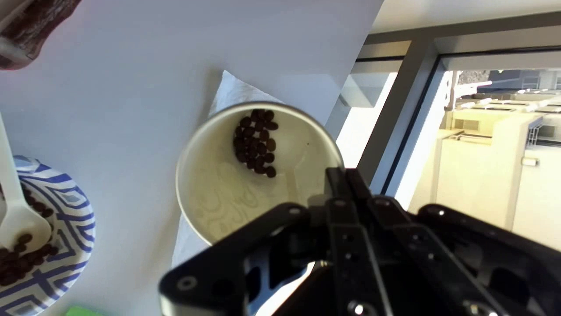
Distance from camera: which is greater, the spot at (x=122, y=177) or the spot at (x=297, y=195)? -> It would be the spot at (x=122, y=177).
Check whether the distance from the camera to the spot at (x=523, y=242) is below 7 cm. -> no
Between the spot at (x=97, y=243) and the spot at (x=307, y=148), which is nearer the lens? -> The spot at (x=307, y=148) is in front.
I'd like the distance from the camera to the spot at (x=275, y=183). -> Its depth is about 23 cm.
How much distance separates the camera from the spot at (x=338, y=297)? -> Estimated at 7 cm.
